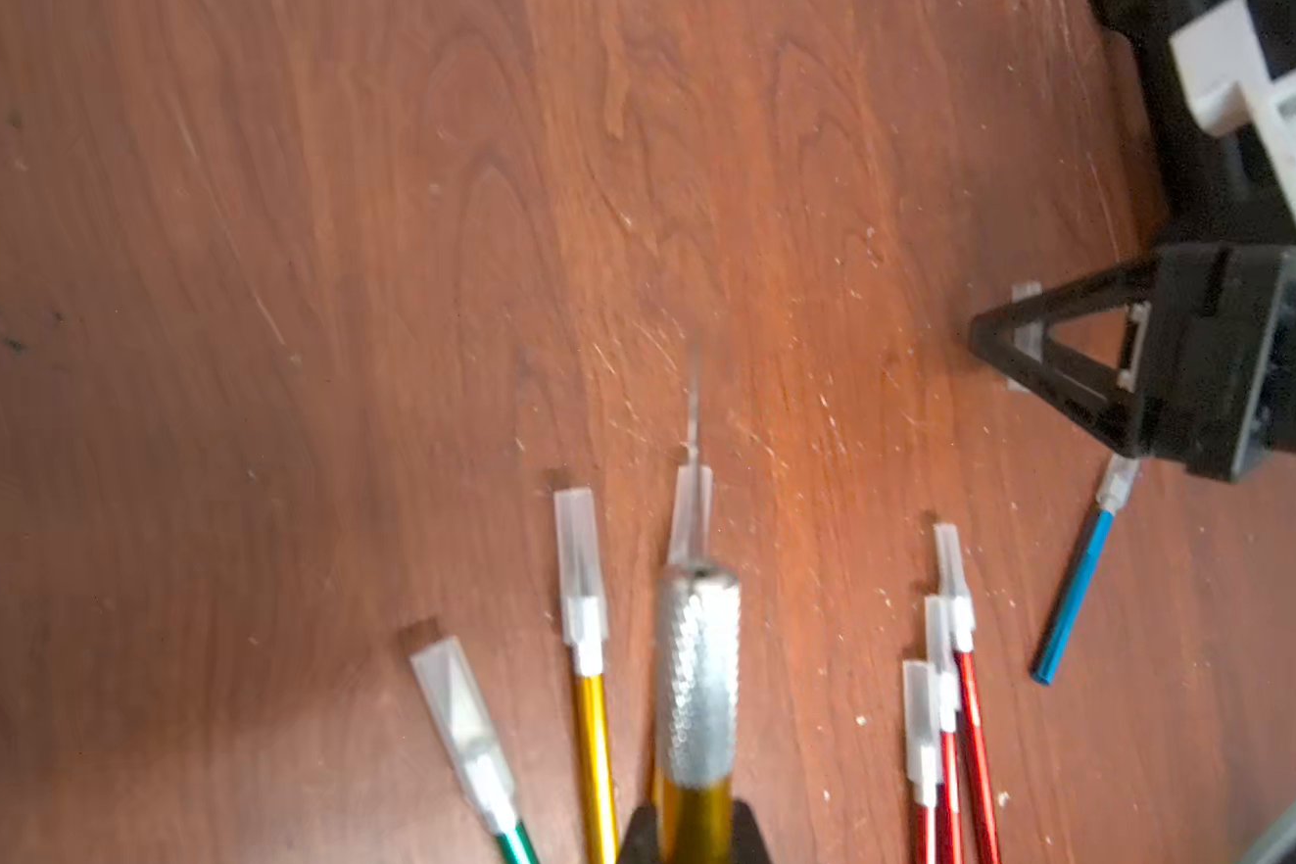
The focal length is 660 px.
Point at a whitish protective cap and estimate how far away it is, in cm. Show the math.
Pixel: (439, 664)
Edge pixels: (432, 644), (507, 832)
Size in the image = sqrt((507 - 432)**2 + (832 - 644)**2) = 202 px
Actual size ~ 4.8 cm
Depth = focal length * actual size / size in the image = 660 * 4.8 / 202 = 15.7 cm
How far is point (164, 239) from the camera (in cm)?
15.3
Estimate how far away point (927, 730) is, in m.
0.248
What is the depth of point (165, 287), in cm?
15.2
